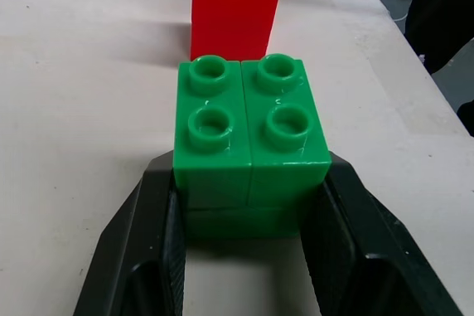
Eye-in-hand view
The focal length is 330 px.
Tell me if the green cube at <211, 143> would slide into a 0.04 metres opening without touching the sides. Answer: Yes.
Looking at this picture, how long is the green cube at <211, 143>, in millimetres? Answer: The length of the green cube at <211, 143> is about 39 millimetres.
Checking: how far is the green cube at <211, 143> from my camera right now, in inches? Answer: The green cube at <211, 143> lies at roughly 2.7 inches from the camera.
